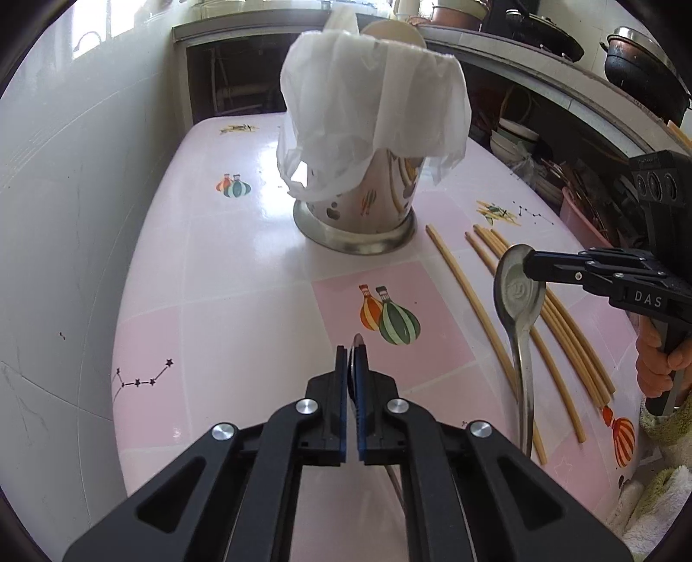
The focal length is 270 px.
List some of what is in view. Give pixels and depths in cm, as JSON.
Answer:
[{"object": "utensil holder", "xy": [363, 212], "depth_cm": 20.1}]

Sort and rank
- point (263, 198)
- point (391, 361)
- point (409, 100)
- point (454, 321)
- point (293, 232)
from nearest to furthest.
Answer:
point (409, 100)
point (391, 361)
point (454, 321)
point (293, 232)
point (263, 198)

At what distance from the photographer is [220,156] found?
303 mm

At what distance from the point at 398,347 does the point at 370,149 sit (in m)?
0.126

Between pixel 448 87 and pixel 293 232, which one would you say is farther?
pixel 293 232

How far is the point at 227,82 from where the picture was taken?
1029mm

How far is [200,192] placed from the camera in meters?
0.252

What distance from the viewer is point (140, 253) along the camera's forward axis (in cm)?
19.6

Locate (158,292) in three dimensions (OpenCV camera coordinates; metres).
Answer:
(-0.150, 0.001, 0.174)

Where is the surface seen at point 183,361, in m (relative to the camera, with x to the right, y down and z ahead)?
(-0.107, 0.046, 0.147)

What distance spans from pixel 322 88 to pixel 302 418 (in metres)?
0.151

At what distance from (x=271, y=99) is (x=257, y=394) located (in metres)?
1.523

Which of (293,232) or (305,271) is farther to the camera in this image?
(293,232)

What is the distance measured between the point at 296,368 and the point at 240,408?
4.3 cm

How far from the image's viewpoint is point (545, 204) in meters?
0.348

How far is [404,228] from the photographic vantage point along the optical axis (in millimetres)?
234

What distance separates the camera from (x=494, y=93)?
0.756 metres

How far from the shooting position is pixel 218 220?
0.745ft
